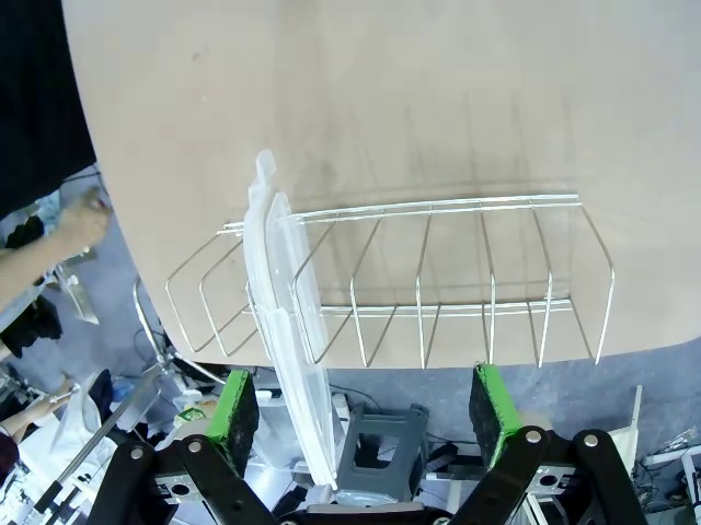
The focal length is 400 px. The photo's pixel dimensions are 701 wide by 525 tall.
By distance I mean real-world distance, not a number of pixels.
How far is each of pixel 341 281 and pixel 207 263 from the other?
14.1 cm

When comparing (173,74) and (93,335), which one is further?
(93,335)

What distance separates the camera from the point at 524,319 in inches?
12.33

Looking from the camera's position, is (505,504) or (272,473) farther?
(272,473)

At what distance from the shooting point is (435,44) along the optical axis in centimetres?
23.8

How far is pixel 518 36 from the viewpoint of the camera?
0.719 feet

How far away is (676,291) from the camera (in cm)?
26.2

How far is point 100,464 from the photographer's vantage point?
69.11 inches

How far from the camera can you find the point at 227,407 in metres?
0.112

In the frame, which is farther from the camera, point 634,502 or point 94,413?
point 94,413

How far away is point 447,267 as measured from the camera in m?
0.314

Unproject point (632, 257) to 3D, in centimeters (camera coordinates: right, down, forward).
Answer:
(22.7, -0.5, 26.4)

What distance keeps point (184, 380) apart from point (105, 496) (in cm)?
197.3

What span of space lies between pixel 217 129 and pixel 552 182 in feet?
0.888

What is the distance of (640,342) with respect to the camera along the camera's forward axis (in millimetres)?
295

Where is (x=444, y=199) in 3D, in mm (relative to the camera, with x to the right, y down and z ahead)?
(70, -49, 290)

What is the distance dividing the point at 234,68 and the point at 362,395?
1631 mm
